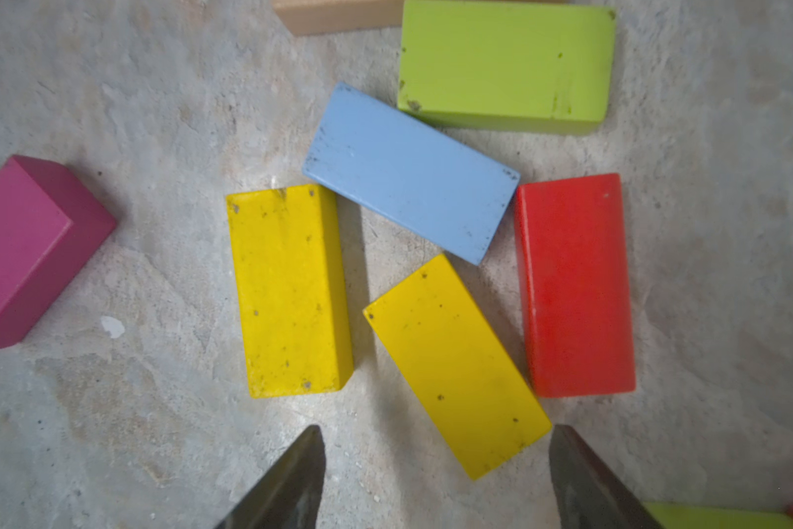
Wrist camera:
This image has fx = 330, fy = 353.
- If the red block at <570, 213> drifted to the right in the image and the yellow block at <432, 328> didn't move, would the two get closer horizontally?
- no
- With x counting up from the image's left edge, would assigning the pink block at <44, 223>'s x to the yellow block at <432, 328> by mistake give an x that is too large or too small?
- too small
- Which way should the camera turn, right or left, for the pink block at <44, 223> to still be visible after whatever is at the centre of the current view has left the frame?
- left
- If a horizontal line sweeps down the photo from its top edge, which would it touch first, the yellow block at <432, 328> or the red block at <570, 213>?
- the red block
